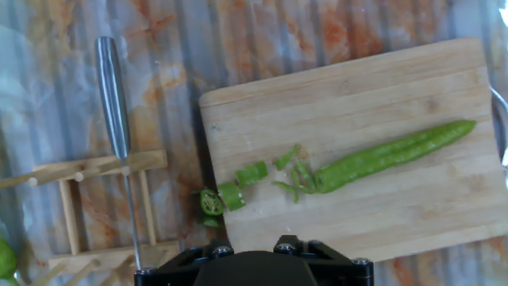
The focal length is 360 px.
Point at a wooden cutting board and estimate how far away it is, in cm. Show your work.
Position in the image: (358, 94)
Opposite edges: (338, 63), (378, 260)
Apparent span = sqrt((378 - 338)**2 + (260 - 63)**2) = 201 px
Real span ~ 24.0 cm
Depth = focal length * real span / apparent span = 360 * 24.0 / 201 = 43.0 cm
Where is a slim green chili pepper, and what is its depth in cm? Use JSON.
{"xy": [381, 156], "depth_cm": 40.3}
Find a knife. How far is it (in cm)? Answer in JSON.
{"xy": [111, 87], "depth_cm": 34.3}
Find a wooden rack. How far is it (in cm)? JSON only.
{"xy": [71, 214], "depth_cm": 44.4}
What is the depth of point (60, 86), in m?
0.44
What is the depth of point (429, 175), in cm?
42.3
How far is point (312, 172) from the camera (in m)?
0.42
